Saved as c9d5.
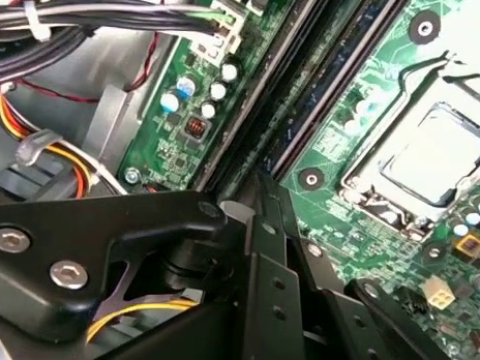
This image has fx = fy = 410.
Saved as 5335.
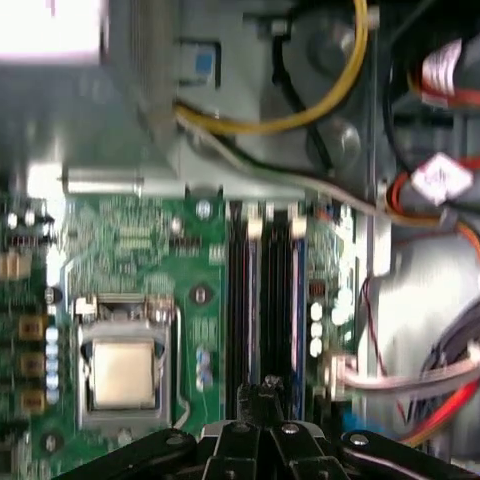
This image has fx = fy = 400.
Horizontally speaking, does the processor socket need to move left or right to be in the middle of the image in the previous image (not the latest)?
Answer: Left
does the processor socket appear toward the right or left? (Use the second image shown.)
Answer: Left
